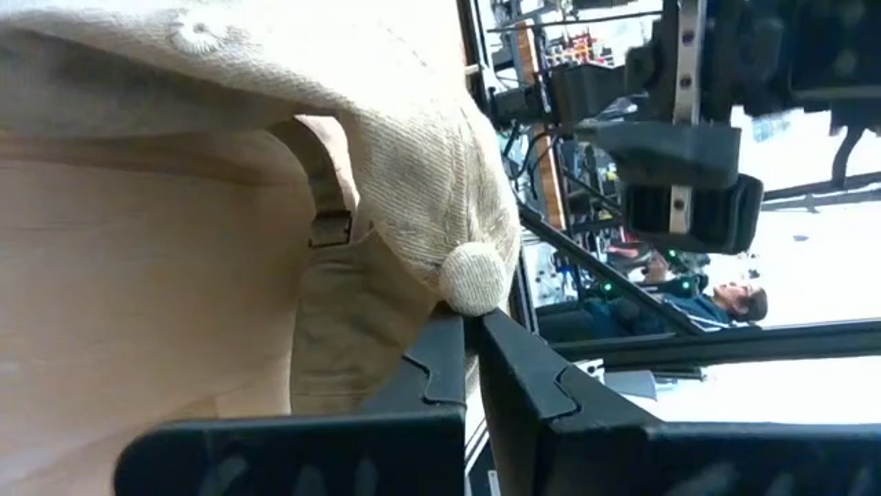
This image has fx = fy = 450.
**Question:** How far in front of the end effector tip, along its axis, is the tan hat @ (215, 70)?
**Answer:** 0.2 in

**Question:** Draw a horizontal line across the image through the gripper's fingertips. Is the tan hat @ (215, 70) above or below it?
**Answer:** above

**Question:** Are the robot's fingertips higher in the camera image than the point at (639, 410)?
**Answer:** yes

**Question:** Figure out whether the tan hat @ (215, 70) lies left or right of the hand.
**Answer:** left

